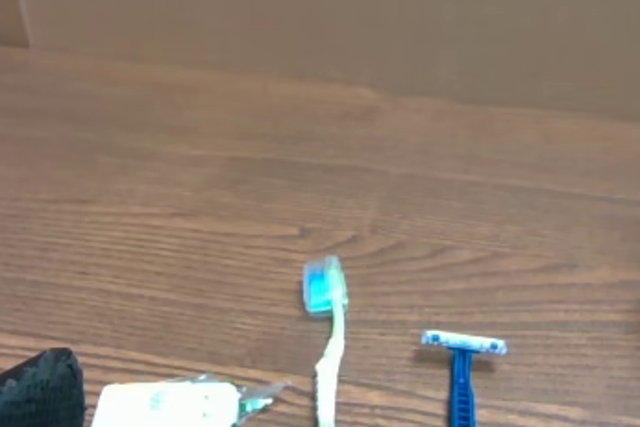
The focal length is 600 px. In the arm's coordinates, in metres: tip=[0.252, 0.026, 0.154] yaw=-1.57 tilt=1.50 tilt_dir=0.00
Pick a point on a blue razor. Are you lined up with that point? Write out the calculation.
Blue razor: at (468, 344)
Going straight down, the gripper lands: below the image
Offset right in the image ≈ 0.060 m
Offset up in the image ≈ 0.159 m
Image right, in the arm's axes = (cos(yaw), sin(yaw)) = (cos(-1.57), sin(-1.57)) = (0.001, -1.000)
Image up, in the arm's axes = (-sin(yaw), cos(yaw)) = (1.000, 0.001)
Move = offset right × image right + offset up × image up = 0.060 × (0.001, -1.000) + 0.159 × (1.000, 0.001) = (0.159, -0.060) m
Target = tip + move = (0.252, 0.026) + (0.159, -0.060) = (0.411, -0.034) m
Length of the move = √(0.159² + (-0.060)²) = 0.170 m
Lined up (within 0.02 m)? 0.170 ≥ 0.02, so no
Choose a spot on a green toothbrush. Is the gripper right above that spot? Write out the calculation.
Green toothbrush: at (326, 289)
Going straight down, the gripper lands: below the image
Offset right in the image ≈ -0.017 m
Offset up in the image ≈ 0.196 m
Image right, in the arm's axes = (cos(yaw), sin(yaw)) = (cos(-1.57), sin(-1.57)) = (0.001, -1.000)
Image up, in the arm's axes = (-sin(yaw), cos(yaw)) = (1.000, 0.001)
Move = offset right × image right + offset up × image up = -0.017 × (0.001, -1.000) + 0.196 × (1.000, 0.001) = (0.196, 0.017) m
Target = tip + move = (0.252, 0.026) + (0.196, 0.017) = (0.448, 0.043) m
Length of the move = √(0.196² + 0.017²) = 0.197 m
Lined up (within 0.02 m)? 0.197 ≥ 0.02, so no
